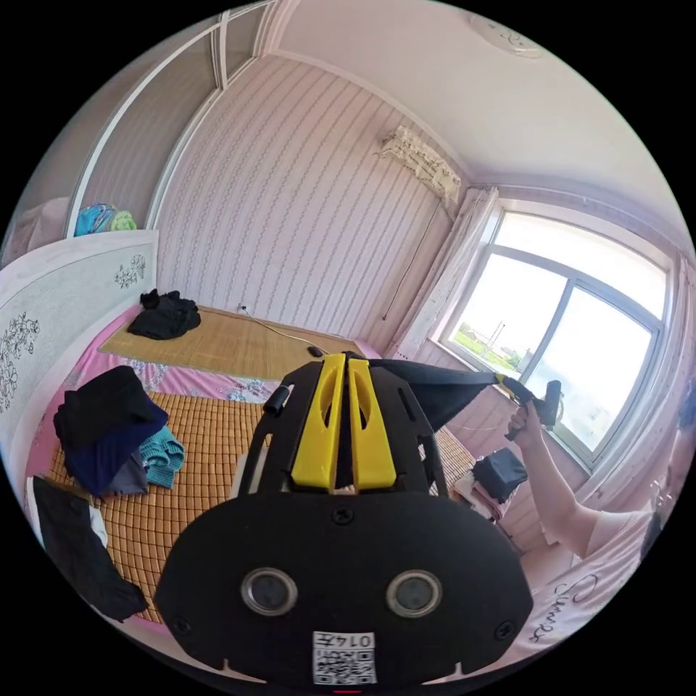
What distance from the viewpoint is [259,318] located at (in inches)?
67.88

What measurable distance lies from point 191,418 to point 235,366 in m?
0.434

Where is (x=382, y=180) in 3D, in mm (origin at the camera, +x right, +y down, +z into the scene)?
(296, -1642, 1514)

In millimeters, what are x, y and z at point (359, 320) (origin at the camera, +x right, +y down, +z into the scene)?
(89, -348, 2098)

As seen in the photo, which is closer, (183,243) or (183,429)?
(183,429)

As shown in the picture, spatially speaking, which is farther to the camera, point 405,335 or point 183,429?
point 405,335

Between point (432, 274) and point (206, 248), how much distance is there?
2.236 m

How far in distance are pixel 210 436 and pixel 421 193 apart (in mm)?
2529

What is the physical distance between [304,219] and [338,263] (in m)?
0.517

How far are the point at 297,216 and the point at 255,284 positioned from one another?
709 millimetres

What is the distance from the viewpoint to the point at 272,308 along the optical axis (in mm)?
1771

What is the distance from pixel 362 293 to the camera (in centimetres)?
196.9

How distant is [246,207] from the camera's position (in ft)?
4.392

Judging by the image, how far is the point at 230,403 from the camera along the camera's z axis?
76.7cm

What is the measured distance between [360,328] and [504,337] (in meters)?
1.465

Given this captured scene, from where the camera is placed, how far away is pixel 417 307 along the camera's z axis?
6.858 feet

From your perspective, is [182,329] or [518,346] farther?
[518,346]

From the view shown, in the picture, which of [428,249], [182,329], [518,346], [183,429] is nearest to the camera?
[183,429]

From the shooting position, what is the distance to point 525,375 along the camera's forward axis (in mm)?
1384

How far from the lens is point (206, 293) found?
1.524 meters

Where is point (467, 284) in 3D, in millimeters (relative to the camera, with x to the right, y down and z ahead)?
(1301, -769, 1982)

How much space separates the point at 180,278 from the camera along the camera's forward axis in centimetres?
138.0

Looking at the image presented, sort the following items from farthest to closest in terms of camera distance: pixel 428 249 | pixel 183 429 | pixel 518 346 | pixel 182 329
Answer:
pixel 428 249 → pixel 518 346 → pixel 182 329 → pixel 183 429
